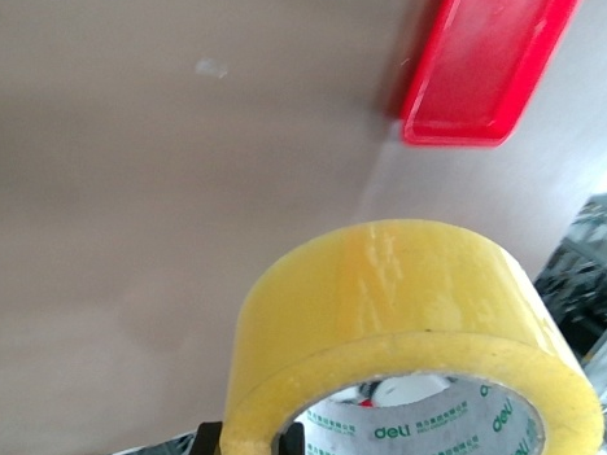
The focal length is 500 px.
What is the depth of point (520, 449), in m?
0.159
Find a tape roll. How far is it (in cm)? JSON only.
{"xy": [375, 303], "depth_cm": 12.6}
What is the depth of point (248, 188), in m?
0.642
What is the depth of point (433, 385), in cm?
20.3
